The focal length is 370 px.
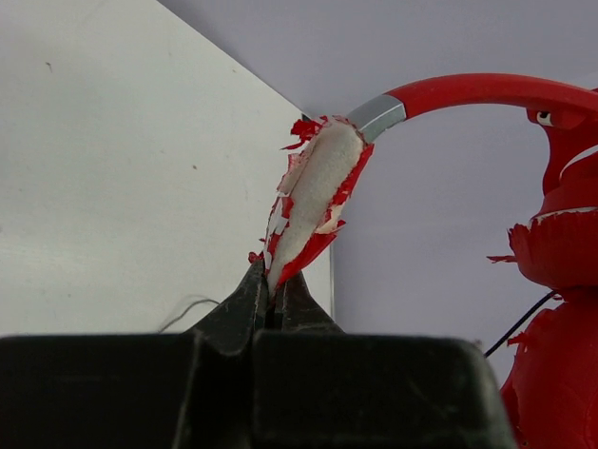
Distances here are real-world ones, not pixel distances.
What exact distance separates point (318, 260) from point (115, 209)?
447 mm

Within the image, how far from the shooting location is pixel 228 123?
604 mm

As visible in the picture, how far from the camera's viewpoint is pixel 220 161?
578 mm

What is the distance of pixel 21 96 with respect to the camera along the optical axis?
1.184 ft

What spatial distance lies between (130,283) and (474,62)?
0.649 m

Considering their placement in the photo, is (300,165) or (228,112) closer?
(300,165)

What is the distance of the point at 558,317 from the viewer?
144mm

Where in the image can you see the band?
(314,192)

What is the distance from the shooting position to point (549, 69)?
66.4 centimetres

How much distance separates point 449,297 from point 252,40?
23.59 inches

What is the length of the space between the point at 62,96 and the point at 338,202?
408 mm

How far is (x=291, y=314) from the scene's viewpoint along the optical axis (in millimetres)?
91

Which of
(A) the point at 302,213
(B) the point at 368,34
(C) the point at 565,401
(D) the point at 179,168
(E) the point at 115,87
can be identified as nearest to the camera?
(A) the point at 302,213

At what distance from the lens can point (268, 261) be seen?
11.4cm

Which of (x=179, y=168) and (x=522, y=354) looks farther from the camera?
(x=179, y=168)

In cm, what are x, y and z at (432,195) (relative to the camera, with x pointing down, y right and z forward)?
(-6.2, 28.4, 80.1)

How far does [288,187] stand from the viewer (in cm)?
11.1

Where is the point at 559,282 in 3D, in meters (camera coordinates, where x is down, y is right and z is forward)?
(0.021, 0.095, 0.136)
